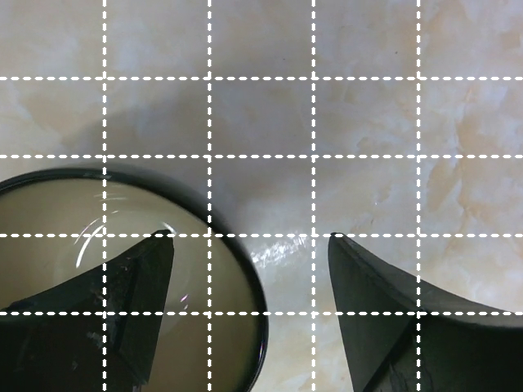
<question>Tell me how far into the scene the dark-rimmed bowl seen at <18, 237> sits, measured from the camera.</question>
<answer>14.0 centimeters.</answer>
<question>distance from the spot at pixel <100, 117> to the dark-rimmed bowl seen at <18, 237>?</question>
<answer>6.4 centimeters.</answer>
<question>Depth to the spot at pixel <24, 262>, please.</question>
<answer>14.9 centimeters.</answer>
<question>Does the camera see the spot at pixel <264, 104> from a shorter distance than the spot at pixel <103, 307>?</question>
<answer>No.</answer>
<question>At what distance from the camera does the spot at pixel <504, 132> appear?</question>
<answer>18.4 centimeters.</answer>
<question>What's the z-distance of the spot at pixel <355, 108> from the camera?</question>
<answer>17.4 centimeters.</answer>
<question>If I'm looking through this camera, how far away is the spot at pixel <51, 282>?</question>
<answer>16.8 centimeters.</answer>
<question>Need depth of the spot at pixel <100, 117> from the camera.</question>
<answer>16.4 centimeters.</answer>
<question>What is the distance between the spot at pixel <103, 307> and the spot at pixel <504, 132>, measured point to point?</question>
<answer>20.0 centimeters.</answer>
